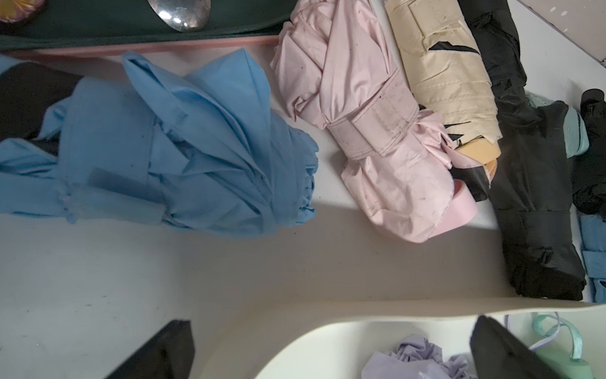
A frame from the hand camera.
From the lens, the surface at <320, 24> is about 0.17 m away.
The pink tray seen at <100, 49> lies at roughly 0.16 m from the camera.
The depth of the long black umbrella seen at <527, 161> exceeds that of the pink umbrella seen at <368, 121> by 0.08 m.
